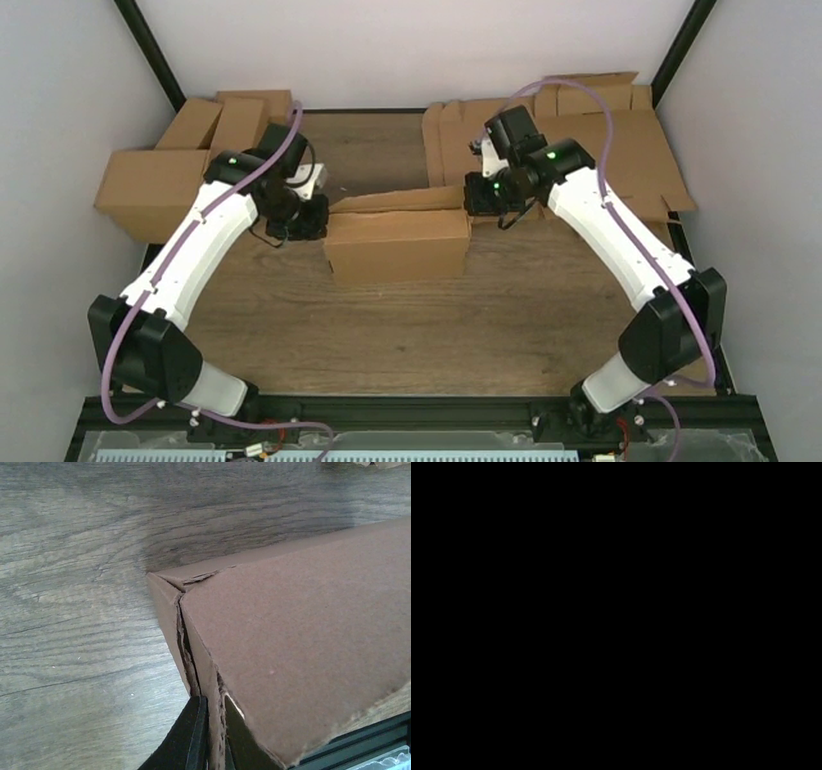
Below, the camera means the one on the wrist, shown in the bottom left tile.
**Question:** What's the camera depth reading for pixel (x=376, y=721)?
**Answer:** 39.6 cm

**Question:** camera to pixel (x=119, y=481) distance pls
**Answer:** 23.2 cm

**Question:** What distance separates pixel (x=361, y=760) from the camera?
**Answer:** 39.8 cm

